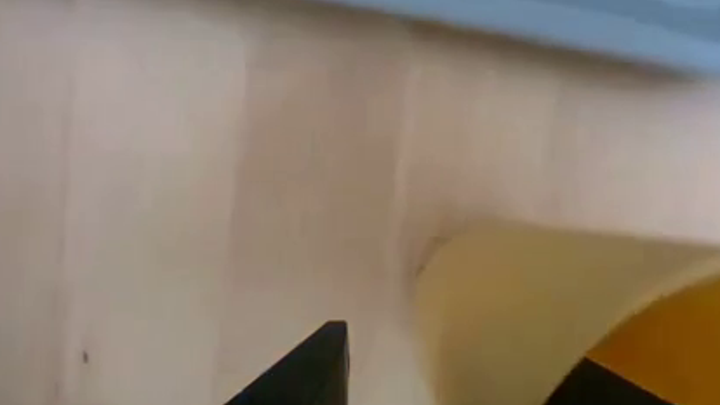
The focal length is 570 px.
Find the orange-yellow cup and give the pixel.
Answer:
[635, 332]

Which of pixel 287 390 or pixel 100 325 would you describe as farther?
pixel 100 325

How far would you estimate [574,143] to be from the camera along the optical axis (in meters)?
0.167

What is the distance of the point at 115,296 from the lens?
0.158 meters

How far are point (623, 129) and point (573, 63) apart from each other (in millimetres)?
26

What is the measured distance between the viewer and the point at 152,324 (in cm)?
16.0

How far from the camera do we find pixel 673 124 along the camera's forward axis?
6.71 inches

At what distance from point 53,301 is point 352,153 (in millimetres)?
94

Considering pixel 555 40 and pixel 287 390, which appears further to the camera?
pixel 555 40

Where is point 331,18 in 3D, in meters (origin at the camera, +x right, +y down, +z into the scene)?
(-0.008, -0.048, 0.153)

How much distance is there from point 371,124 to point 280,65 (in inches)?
1.13

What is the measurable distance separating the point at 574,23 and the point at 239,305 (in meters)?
0.117

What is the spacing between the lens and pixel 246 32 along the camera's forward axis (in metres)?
0.150

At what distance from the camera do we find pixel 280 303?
0.165m

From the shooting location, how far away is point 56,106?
0.482 feet

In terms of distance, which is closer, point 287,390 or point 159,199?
point 287,390

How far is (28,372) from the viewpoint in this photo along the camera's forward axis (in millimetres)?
158

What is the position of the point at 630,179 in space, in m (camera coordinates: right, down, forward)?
(0.082, -0.007, 0.172)
